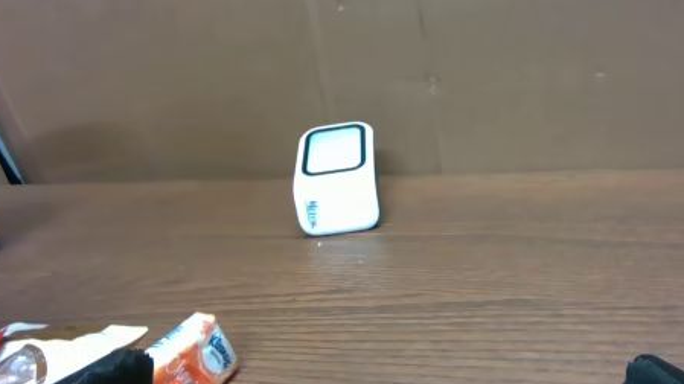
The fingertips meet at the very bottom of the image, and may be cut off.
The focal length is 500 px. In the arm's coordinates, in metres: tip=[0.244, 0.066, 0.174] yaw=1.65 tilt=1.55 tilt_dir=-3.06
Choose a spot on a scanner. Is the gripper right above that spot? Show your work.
Scanner: pixel (337, 179)
Going straight down, the gripper lands: below the image
Gap right in the image ≈ -0.079 m
Gap up in the image ≈ 0.412 m
Image right, in the arm's axes = (cos(yaw), sin(yaw)) = (cos(1.65), sin(1.65)) = (-0.079, 0.997)
Image up, in the arm's axes = (-sin(yaw), cos(yaw)) = (-0.997, -0.079)
Move = gap right · image right + gap up · image up = -0.079 · (-0.079, 0.997) + 0.412 · (-0.997, -0.079) = (-0.405, -0.111) m
Target = tip + move = (0.244, 0.066) + (-0.405, -0.111) = (-0.161, -0.045) m
Length of the move = √((-0.405)² + (-0.111)²) = 0.420 m
Lined up (within 0.02 m)? 0.420 ≥ 0.02, so no
